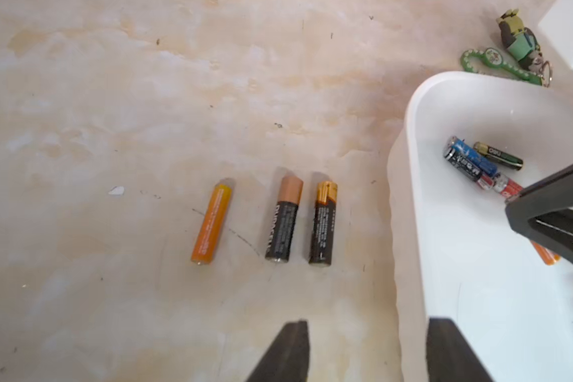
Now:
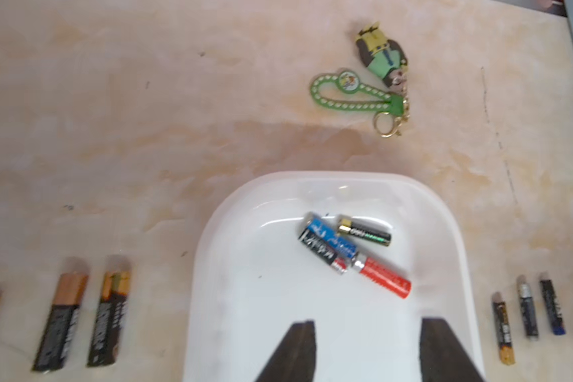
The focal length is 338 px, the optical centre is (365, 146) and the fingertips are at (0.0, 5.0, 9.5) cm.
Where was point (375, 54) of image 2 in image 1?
[516, 36]
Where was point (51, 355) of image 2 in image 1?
[284, 244]
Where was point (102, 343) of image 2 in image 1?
[324, 242]
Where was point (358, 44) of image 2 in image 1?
[500, 26]
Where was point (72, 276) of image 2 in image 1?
[293, 179]
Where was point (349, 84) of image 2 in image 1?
[494, 59]
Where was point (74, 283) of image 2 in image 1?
[295, 185]
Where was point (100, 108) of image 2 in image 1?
[296, 47]
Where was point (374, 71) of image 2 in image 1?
[513, 53]
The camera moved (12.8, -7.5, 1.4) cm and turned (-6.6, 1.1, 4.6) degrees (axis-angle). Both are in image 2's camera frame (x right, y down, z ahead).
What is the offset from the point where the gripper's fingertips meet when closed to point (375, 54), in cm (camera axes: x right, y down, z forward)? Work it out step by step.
In image 1: (516, 36)
Lens distortion: small
Without the rotation = (516, 36) rotated by (6.6, -1.1, -4.6) degrees = (504, -20)
Disparity in x = 504 − 375 = 129 px
Pixels from centre = 504 − 365 = 139 px
Depth = (focal length × move right − pixels from centre × move ahead) ÷ disparity = (338 × 12.8 − 139 × 1.4) ÷ 129 = (4326.4 − 194.6) ÷ 129 = 4131.8 ÷ 129 = 32.0 cm
Right of the camera ≈ 0.9 cm
Down from the camera ≈ -8.2 cm
Offset = (right, down, depth) − fingertips = (0.9, -8.2, 32.0) − (0.0, 5.0, 9.5) = (0.9, -13.2, 22.5) cm
Is that point where the fingertips would close? no
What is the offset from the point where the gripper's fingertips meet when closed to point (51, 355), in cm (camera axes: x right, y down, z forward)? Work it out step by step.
In image 1: (284, 244)
Lens distortion: small
Without the rotation = (284, 244) rotated by (6.6, -1.1, -4.6) degrees = (286, 210)
Disparity in x = 286 − 51 = 235 px
Pixels from centre = 286 − 365 = -79 px
Depth = (focal length × move right − pixels from centre × move ahead) ÷ disparity = (338 × 12.8 − (-79) × 1.4) ÷ 235 = (4326.4 − (-110.6)) ÷ 235 = 4437 ÷ 235 = 18.9 cm
Right of the camera ≈ -17.6 cm
Down from the camera ≈ 11.0 cm
Offset = (right, down, depth) − fingertips = (-17.6, 11.0, 18.9) − (0.0, 5.0, 9.5) = (-17.6, 6.0, 9.4) cm
Is that point where the fingertips would close? no
